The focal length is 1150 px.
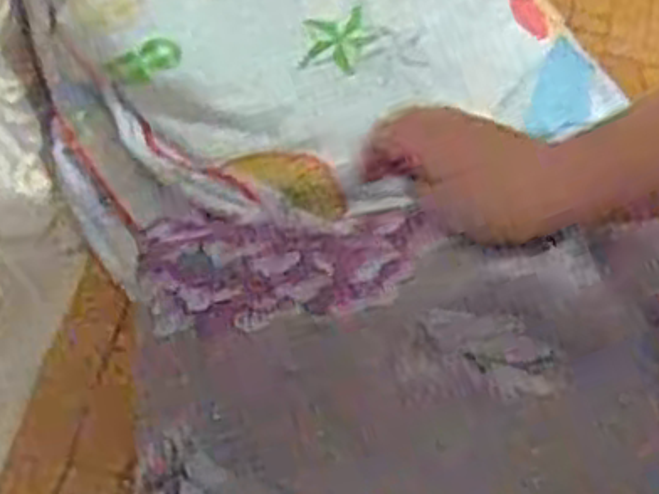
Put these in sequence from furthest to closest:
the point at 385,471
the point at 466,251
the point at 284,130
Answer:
the point at 284,130 > the point at 466,251 > the point at 385,471

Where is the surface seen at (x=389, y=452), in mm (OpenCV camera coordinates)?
(27, 91, 517)

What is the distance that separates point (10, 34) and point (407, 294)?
1.208 ft

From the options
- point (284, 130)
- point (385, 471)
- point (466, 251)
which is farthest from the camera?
point (284, 130)

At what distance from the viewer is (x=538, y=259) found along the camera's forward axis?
0.572 metres

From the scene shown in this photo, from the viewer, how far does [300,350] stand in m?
0.550

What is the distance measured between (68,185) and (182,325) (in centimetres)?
21.0

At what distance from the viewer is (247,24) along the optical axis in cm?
72.7

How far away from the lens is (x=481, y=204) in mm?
592

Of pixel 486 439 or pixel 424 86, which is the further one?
pixel 424 86

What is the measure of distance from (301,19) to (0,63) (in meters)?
0.207

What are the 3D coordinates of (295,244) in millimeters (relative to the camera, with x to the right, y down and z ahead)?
(-18, -2, 612)

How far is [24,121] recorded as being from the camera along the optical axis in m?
0.778

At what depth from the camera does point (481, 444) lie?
518mm

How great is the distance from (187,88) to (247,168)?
6.6 cm

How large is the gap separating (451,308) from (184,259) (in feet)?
0.502

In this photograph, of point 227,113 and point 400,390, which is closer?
point 400,390

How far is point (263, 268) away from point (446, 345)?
110mm

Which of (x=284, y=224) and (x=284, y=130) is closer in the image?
(x=284, y=224)

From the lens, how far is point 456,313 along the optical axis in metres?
0.553

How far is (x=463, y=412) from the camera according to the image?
1.720 ft

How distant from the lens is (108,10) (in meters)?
0.725

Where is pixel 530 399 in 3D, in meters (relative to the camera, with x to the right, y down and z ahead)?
(0.091, 0.069, 0.526)
